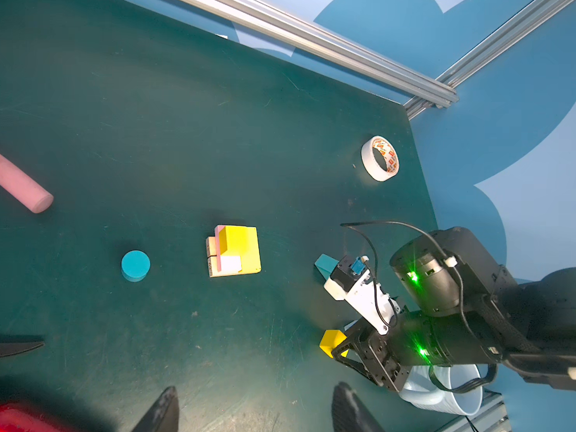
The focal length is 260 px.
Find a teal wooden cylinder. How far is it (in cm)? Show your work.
Position in the image: (135, 264)
Edge pixels: (135, 250), (135, 281)
Span in the image = 281 - 250 = 31 px
Actual span ≈ 3.4 cm
Depth = focal length · actual span / span in the image = 260 · 3.4 / 31 = 28.5 cm
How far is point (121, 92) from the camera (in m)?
0.37
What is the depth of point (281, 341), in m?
0.39
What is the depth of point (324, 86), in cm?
58.7
